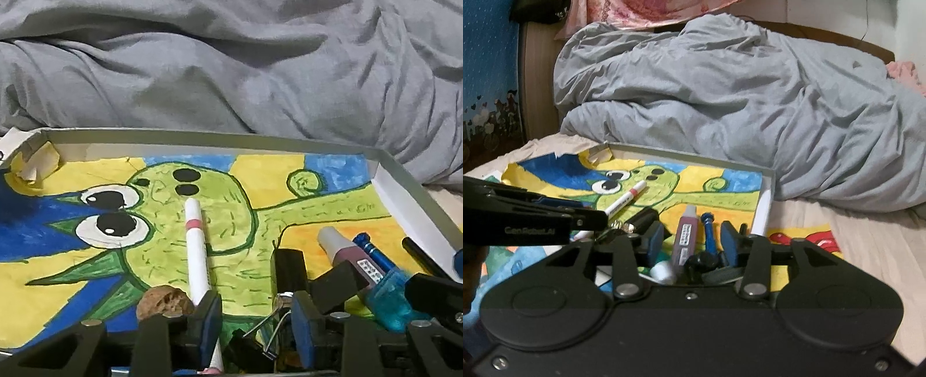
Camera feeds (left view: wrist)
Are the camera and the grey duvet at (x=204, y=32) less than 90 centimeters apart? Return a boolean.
True
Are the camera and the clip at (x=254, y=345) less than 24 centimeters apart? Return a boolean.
True
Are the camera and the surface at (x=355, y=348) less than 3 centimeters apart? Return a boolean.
False
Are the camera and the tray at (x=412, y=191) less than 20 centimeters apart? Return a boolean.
False
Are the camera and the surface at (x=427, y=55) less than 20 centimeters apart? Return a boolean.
False
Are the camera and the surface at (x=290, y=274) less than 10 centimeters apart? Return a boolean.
False
